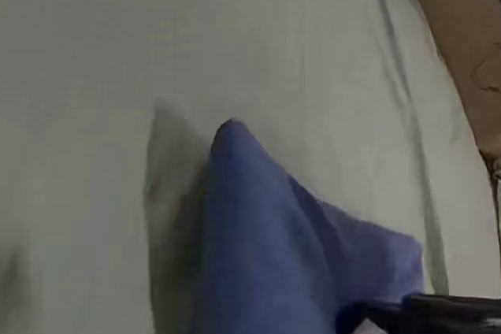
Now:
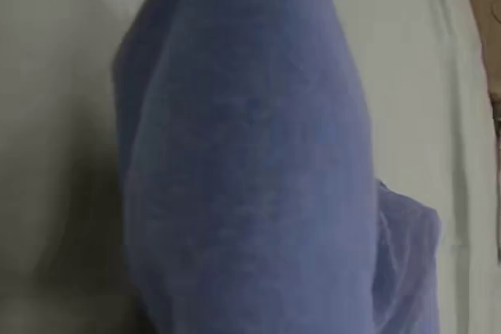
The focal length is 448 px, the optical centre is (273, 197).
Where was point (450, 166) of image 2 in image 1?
[425, 208]
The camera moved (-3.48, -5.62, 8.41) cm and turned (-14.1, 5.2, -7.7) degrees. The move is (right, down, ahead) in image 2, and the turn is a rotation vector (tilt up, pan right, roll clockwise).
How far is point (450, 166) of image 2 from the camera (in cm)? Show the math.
Match in image 1: (425, 208)
Lens distortion: too large to triangulate
Depth ~ 38.9 cm
